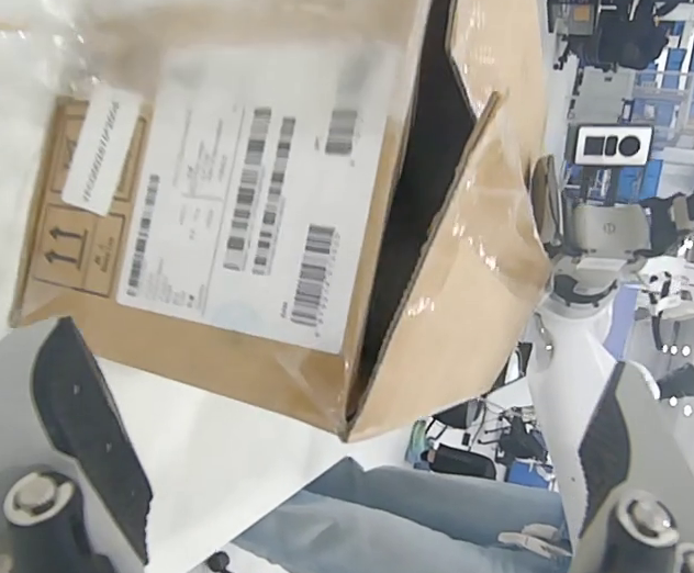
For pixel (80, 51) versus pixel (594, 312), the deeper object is pixel (594, 312).
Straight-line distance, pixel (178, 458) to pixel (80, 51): 24.6 cm.
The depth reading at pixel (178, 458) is 35.1 cm.
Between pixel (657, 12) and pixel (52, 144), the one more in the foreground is pixel (52, 144).
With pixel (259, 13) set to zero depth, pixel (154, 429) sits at 11.3 cm.
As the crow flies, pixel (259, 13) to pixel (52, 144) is 11.0 cm.
